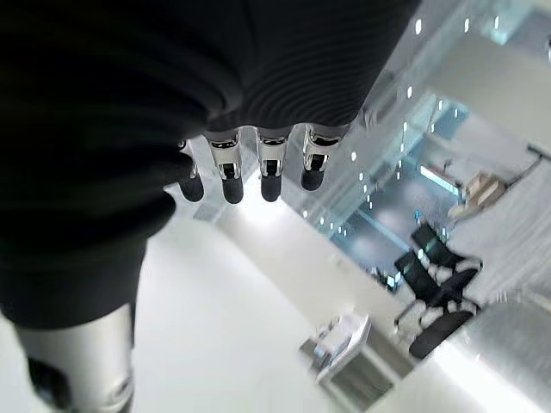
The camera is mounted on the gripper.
Find the distance between pixel (x=183, y=70) and the camera. Use inches.
Answer: 2.0 in
Tell me the distance from the viewpoint to pixel (x=112, y=384). Use inches.
Answer: 2.5 in
closest to cam between pixel (x=327, y=21) and pixel (x=356, y=91)?
Answer: pixel (x=327, y=21)
